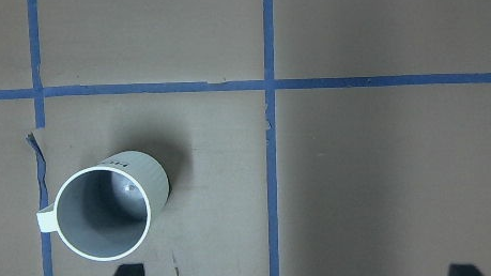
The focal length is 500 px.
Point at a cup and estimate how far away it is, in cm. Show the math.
Pixel: (103, 211)
Endpoints: (71, 248), (153, 159)
Apparent span = sqrt((153 - 71)^2 + (248 - 159)^2) = 121 px
Actual span ≈ 11.3 cm
Depth = focal length * actual span / apparent span = 500 * 11.3 / 121 = 46.7 cm
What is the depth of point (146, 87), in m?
0.510
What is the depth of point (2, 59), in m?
0.512
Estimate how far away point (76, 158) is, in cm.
51.9
